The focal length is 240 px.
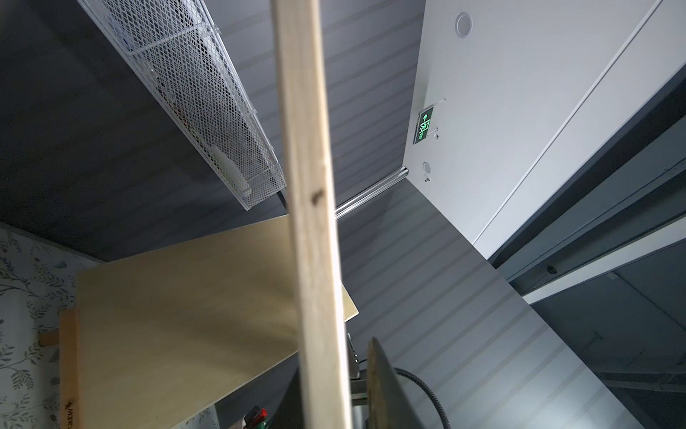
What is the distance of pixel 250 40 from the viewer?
435 millimetres

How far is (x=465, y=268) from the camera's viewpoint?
2.663 feet

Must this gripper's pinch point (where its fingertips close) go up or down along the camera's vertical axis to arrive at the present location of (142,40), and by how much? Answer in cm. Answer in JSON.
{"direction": "up", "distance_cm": 24.0}

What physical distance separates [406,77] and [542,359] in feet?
2.734

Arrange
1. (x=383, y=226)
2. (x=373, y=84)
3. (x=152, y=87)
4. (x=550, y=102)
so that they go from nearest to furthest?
(x=152, y=87), (x=373, y=84), (x=383, y=226), (x=550, y=102)

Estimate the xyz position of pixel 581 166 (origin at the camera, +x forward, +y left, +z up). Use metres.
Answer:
(1.438, -1.432, 0.267)

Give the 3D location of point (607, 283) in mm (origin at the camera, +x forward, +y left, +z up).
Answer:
(2403, -2657, -648)

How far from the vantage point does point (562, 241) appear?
2.259 meters

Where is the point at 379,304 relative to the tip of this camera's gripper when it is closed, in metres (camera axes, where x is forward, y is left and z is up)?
(0.695, -0.120, -0.228)

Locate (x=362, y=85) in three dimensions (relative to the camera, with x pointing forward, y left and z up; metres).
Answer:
(0.623, -0.052, 0.312)

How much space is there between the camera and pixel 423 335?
73.4 cm

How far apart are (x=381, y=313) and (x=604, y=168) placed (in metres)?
2.043

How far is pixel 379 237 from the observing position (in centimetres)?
90.1

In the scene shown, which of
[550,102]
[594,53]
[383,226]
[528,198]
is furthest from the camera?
[528,198]

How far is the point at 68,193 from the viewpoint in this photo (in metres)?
0.451

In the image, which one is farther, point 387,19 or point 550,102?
point 550,102

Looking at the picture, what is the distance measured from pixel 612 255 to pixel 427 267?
1545 mm

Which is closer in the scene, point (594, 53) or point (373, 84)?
point (373, 84)

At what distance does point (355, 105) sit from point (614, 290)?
3321 millimetres

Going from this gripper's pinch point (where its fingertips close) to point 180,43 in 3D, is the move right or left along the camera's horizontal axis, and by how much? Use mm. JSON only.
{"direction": "left", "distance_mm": 205}

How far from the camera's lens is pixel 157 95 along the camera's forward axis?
0.321 meters

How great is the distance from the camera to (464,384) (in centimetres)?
66.6

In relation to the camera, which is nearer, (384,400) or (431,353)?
(384,400)

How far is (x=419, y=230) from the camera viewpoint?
2.942ft

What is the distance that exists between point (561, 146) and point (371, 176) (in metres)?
1.372

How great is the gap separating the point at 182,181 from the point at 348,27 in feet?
1.595

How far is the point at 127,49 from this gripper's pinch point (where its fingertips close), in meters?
0.383
